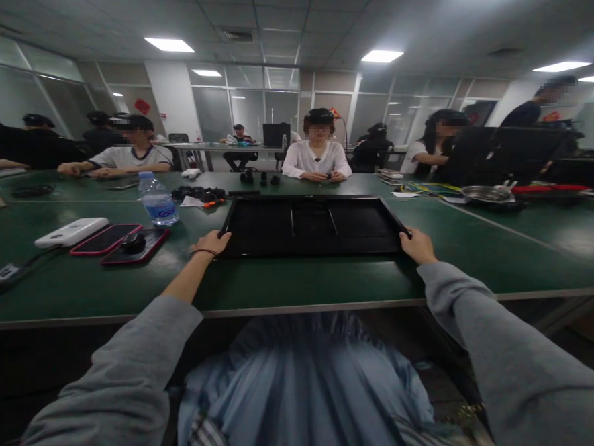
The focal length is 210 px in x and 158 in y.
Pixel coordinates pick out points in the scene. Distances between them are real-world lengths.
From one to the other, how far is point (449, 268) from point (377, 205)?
0.359 meters

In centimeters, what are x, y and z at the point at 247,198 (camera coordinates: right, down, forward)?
(-15.3, -10.4, 64.6)

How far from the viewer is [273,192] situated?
45.16 inches

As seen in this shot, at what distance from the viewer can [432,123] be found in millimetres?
1517

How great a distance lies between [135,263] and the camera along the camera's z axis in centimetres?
44.9

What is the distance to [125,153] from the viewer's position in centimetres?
165.1

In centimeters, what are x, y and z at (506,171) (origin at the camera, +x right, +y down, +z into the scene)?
(119.5, -39.2, 116.6)

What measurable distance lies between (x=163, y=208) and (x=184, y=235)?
0.437 feet

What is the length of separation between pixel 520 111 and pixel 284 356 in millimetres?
3517

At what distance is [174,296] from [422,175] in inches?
80.60

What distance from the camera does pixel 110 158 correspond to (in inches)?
65.00

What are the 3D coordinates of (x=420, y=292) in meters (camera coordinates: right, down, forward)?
(0.235, 0.171, 0.400)

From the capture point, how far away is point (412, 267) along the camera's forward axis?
459mm

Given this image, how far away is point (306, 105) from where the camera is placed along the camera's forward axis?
531.5 centimetres

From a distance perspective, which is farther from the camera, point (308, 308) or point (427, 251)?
point (427, 251)

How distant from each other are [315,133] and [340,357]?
1375 mm

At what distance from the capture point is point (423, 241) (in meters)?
0.463

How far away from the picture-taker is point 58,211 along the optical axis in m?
0.964

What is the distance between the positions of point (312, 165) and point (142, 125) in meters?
1.373
